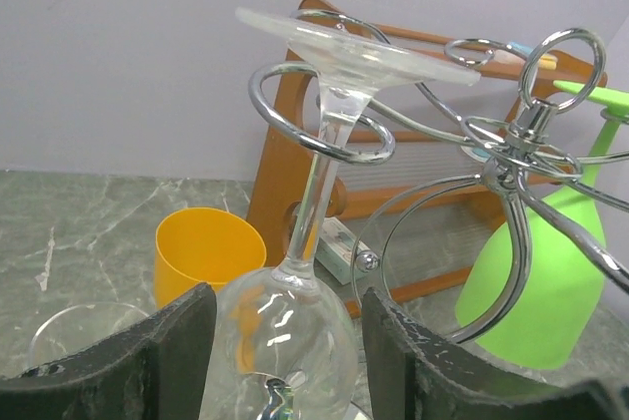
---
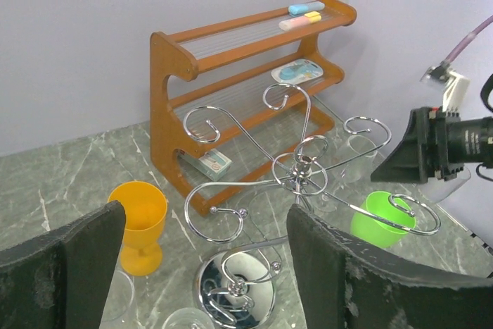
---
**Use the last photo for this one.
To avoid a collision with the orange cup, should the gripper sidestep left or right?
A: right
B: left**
A: right

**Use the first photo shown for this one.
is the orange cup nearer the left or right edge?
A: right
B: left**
B: left

